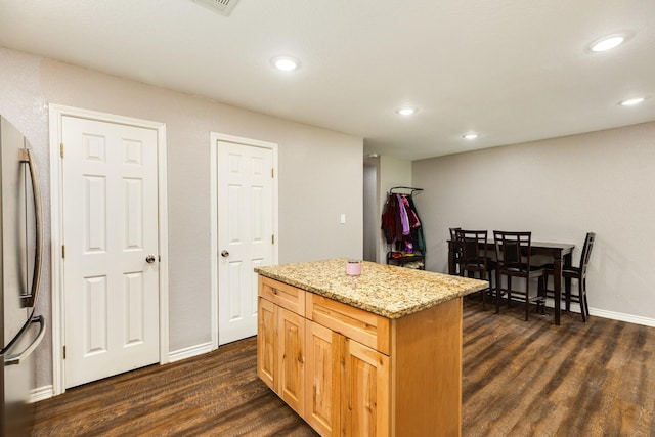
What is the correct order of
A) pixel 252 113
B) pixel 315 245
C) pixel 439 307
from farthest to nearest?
pixel 315 245
pixel 252 113
pixel 439 307

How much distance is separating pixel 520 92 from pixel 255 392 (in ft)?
10.6

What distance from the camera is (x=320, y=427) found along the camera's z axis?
1619 mm

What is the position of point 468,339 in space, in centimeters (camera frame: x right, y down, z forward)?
(141, 121, 305)

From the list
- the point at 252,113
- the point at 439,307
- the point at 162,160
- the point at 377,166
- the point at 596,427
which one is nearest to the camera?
the point at 439,307

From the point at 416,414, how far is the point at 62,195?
259 centimetres

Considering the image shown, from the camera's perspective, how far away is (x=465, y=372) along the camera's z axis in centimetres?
243

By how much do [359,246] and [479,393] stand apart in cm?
230

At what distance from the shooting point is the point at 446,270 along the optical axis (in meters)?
5.32

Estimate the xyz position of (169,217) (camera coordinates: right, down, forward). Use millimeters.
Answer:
(-1341, -9, 2572)

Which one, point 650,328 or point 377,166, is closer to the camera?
point 650,328

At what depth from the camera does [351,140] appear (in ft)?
13.2

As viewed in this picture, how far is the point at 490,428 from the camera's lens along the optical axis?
1781 mm

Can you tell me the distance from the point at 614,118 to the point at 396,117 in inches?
92.1

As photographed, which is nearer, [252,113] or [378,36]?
[378,36]

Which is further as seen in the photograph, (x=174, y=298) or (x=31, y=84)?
(x=174, y=298)

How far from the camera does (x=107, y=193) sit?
90.2 inches

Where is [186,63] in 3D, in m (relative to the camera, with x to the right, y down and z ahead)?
(-1.00, -1.09, 2.14)

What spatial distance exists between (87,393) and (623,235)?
18.0 ft

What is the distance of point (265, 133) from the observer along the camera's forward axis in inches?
125

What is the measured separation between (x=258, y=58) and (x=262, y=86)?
16.9 inches

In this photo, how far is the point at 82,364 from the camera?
7.28 ft

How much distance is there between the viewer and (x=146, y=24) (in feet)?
5.61
